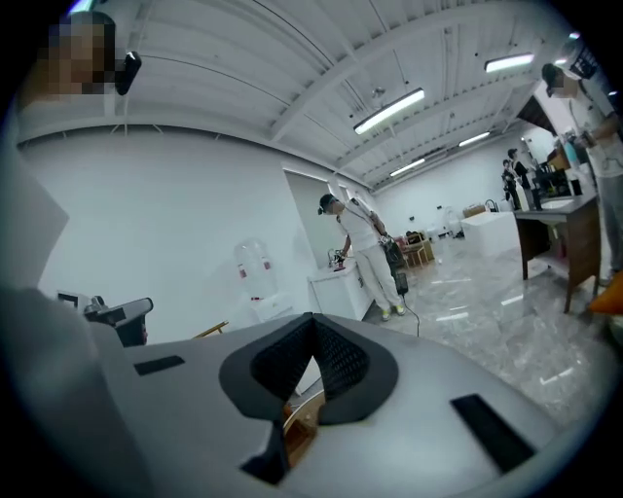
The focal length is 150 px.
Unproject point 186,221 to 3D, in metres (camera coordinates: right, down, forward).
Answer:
(-1.043, -0.176, 0.978)

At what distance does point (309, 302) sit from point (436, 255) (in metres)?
3.473

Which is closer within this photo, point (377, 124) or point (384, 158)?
point (377, 124)

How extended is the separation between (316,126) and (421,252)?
3295mm

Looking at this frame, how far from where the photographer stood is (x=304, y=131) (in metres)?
2.108

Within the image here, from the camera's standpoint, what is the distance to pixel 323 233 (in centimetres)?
262.9

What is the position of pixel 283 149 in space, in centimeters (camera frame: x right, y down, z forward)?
(-47.7, -149.3, 209.2)

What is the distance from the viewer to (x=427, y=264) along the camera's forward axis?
9.134 feet

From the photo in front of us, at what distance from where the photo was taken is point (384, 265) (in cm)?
157.4

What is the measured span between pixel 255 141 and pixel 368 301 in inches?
104.54

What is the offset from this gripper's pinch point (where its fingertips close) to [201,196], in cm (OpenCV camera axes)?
(-102.0, -47.1, 101.1)

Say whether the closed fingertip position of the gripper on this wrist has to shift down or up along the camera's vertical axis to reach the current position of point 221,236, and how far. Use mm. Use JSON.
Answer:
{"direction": "up", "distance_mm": 105}

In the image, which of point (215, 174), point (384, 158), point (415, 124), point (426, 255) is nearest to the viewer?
point (215, 174)

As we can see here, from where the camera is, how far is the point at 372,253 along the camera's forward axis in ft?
5.242

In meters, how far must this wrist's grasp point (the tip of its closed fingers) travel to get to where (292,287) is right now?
1.542

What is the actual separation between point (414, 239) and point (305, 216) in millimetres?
2772

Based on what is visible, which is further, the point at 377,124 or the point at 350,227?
the point at 377,124

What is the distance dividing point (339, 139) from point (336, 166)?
808 mm

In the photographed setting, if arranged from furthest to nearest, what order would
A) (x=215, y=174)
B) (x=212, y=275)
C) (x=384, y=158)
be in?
(x=384, y=158)
(x=215, y=174)
(x=212, y=275)

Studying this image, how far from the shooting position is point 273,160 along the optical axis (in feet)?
6.697

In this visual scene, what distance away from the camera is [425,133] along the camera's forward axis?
2.695 meters

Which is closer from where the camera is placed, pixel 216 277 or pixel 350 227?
pixel 216 277

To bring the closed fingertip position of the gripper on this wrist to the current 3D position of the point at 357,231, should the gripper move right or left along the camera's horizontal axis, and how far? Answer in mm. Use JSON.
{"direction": "right", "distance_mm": 514}

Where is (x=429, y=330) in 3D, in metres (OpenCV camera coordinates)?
(1.110, 0.839, 1.063)

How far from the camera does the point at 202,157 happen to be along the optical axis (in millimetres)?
1208

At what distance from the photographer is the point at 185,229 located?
0.958 m

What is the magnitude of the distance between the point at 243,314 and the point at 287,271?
0.643 metres
